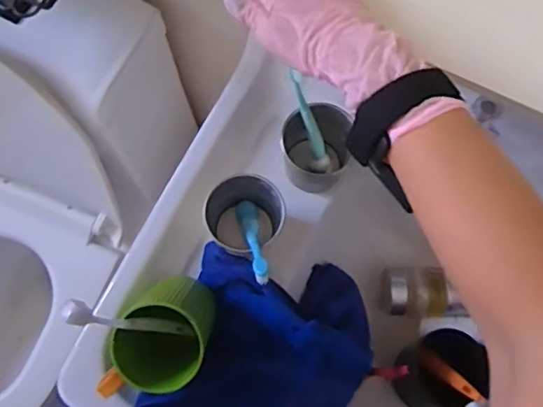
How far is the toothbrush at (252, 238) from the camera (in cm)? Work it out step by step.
Edges: (245, 200), (261, 285)
Actual size across the view: about 8.5 cm
Apparent size = sqrt((261 - 245)^2 + (285 - 200)^2) = 86 px
Focal length: about 560 px
Depth = focal length * actual size / apparent size = 560 * 8.5 / 86 = 55.3 cm
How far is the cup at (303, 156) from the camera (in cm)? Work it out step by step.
Edges: (315, 102), (316, 193)
Actual size across the view: about 9.6 cm
Apparent size = sqrt((316 - 315)^2 + (193 - 102)^2) = 91 px
Depth = focal length * actual size / apparent size = 560 * 9.6 / 91 = 59.1 cm
